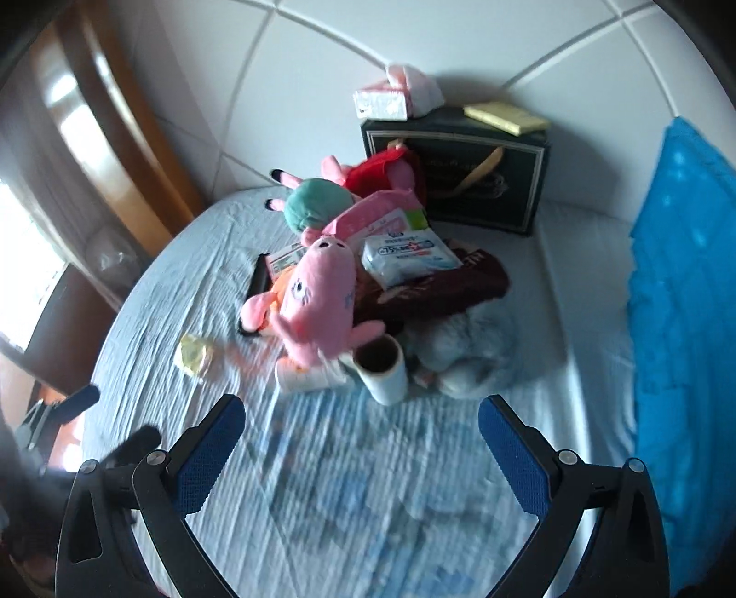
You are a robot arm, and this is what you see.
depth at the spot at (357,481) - 11 inches.
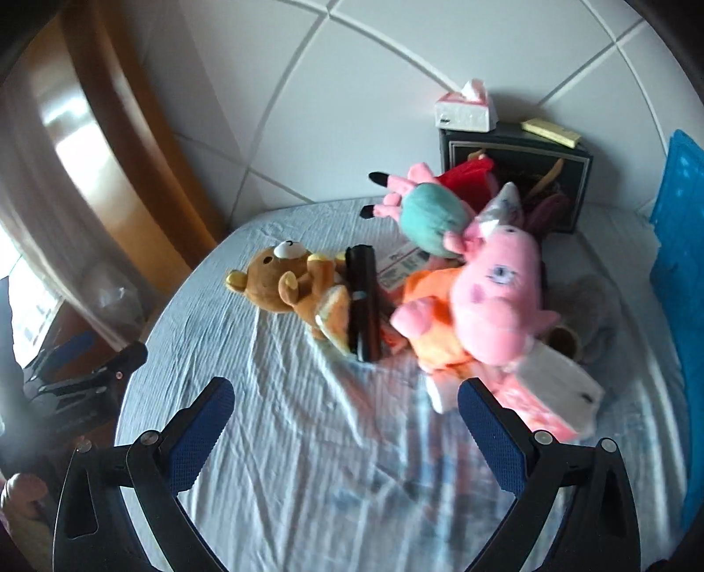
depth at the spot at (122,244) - 25 inches.
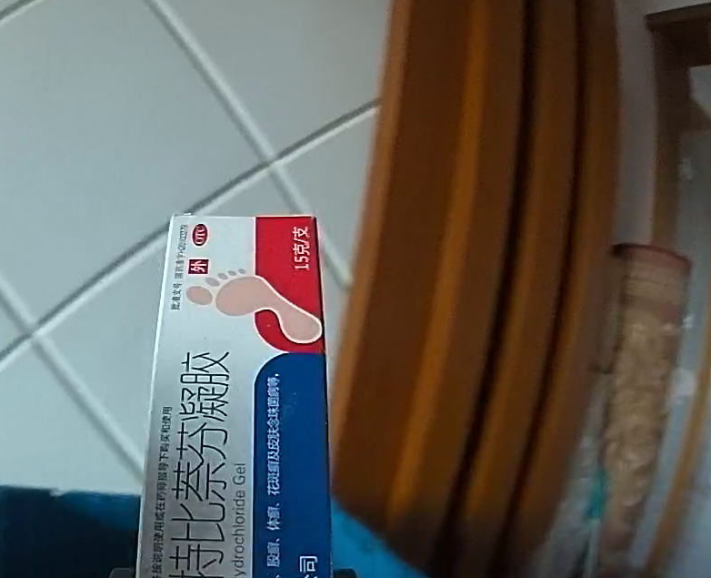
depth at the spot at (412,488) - 31 inches.
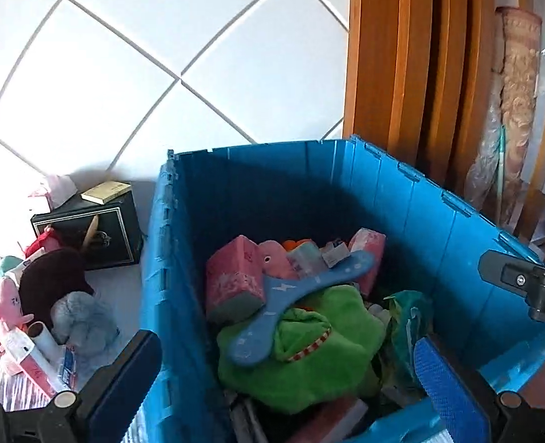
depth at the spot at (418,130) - 31 inches.
